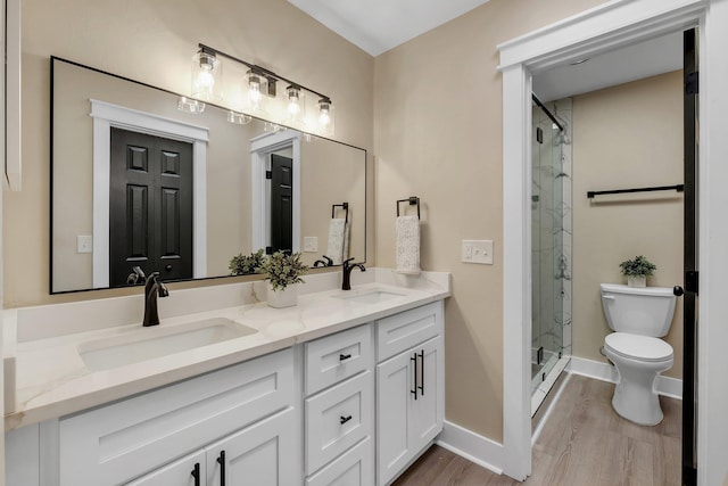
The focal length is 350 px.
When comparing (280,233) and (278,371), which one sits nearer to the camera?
(278,371)

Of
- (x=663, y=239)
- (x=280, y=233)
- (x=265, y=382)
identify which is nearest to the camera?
(x=265, y=382)

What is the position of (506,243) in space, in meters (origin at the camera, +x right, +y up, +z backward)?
(0.71, 0.00, -1.73)

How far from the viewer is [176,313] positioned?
1.40m

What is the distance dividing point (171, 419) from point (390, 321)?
0.93 metres

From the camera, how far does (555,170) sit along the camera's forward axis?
113 inches

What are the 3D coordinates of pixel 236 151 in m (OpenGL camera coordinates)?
(-0.59, 0.42, -1.60)

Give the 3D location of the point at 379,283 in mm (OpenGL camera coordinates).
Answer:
(101, -269, -2277)

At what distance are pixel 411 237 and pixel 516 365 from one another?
86 cm

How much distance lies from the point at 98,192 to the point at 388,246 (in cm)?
152

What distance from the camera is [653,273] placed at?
2578 millimetres

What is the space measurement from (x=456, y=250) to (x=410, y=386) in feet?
2.49

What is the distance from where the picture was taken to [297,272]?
5.24ft

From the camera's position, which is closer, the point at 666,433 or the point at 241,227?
the point at 241,227

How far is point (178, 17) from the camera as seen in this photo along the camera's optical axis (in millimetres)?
1428

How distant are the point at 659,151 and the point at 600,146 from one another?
1.24 ft

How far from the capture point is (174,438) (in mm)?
892

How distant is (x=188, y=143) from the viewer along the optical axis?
4.75 ft

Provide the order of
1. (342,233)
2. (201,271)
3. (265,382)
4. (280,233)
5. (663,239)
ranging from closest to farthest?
(265,382), (201,271), (280,233), (342,233), (663,239)

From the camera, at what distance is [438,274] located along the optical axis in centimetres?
200

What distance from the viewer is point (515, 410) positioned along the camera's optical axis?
1.72 m

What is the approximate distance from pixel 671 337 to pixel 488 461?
5.90 ft

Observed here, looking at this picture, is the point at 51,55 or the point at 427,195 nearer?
the point at 51,55
